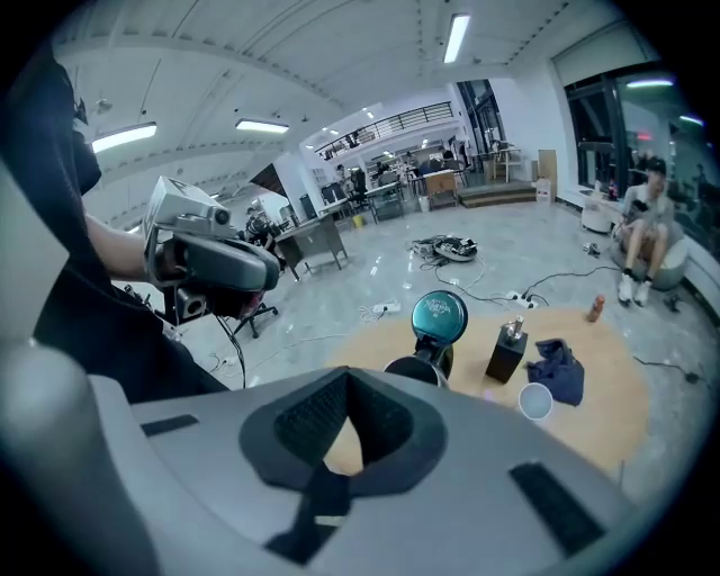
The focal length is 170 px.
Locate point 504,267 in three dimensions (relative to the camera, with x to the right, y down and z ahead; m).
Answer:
(1.368, -0.192, 1.239)

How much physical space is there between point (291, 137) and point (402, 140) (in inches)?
105.51

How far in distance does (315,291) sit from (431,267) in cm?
138.7

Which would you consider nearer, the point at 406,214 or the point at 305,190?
the point at 406,214

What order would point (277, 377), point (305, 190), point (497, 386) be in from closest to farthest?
point (497, 386) < point (277, 377) < point (305, 190)

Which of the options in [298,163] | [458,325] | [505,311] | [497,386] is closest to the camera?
[458,325]

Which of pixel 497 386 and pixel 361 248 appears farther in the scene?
pixel 361 248

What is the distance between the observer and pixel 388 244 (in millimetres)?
2548

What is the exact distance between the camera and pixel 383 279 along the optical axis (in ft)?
5.893

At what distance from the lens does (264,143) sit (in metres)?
2.959

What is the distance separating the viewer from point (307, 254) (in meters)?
2.671

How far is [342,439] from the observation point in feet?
1.115

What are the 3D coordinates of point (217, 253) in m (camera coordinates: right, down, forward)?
(-0.112, -0.029, 0.118)

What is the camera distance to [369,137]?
11.309 feet

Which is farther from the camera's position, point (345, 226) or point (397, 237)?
point (345, 226)

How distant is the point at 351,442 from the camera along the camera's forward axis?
1.079 feet

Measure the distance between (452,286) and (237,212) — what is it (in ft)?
19.222

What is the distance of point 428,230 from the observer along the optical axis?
251.1 centimetres

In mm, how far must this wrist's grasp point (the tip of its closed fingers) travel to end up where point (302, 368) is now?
1286

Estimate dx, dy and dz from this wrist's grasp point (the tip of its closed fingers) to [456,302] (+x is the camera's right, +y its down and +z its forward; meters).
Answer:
(0.166, -0.032, 0.134)

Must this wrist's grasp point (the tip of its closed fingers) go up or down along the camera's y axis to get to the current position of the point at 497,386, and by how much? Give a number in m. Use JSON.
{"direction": "down", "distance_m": 0.186}

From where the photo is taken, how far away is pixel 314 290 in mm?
2150

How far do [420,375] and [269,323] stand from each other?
6.552 feet

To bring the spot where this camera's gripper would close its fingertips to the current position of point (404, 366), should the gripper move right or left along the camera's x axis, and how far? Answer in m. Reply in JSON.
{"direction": "right", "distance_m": 0.092}

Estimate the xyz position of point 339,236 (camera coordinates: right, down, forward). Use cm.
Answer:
(-21.3, -76.4, 245.2)

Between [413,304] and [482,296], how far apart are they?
53.9 cm

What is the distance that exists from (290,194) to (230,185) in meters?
1.904
